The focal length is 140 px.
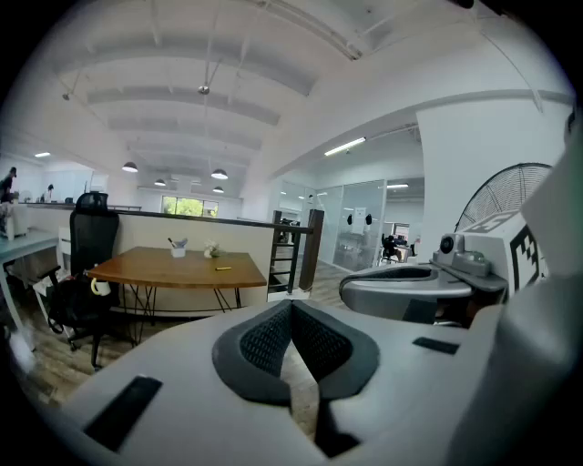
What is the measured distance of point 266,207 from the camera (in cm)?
372.9

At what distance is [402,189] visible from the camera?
3.958 m

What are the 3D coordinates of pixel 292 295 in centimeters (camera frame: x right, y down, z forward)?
(-0.3, 85.1, 175.9)

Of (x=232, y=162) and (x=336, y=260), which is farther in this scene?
(x=232, y=162)

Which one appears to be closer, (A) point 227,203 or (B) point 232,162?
(B) point 232,162

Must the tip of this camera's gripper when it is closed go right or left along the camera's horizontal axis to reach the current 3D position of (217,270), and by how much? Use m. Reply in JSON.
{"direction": "left", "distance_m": 0.454}

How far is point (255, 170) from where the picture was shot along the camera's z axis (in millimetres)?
4290

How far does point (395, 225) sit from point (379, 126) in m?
5.614

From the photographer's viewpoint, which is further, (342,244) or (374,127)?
(342,244)

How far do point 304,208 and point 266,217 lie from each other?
55.81 inches

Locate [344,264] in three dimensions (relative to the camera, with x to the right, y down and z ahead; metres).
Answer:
(1.390, 0.859, 3.518)

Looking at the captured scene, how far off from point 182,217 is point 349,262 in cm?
353.5

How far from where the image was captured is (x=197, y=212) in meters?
5.697

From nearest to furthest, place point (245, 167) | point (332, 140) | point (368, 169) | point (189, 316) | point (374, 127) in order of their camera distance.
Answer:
point (189, 316) → point (374, 127) → point (332, 140) → point (368, 169) → point (245, 167)

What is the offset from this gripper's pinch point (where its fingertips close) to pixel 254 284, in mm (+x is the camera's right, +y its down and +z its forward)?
(-212, 223, 580)

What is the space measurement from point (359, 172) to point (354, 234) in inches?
62.61

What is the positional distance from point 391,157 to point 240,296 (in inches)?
145.66

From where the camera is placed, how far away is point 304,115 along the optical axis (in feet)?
6.655

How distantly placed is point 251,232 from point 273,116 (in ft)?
11.042

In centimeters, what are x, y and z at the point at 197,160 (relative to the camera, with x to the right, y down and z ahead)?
(-390.2, -294.0, 455.7)

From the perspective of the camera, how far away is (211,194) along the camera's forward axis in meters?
5.834

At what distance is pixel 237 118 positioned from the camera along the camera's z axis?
2826mm

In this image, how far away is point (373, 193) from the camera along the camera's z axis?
113.80 inches

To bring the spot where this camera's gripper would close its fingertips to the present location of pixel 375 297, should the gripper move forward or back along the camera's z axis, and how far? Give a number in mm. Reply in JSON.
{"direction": "back", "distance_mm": 29}

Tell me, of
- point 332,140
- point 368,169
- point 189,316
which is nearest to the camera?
point 189,316

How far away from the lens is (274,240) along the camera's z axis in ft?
4.822

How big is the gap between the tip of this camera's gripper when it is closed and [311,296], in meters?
2.059
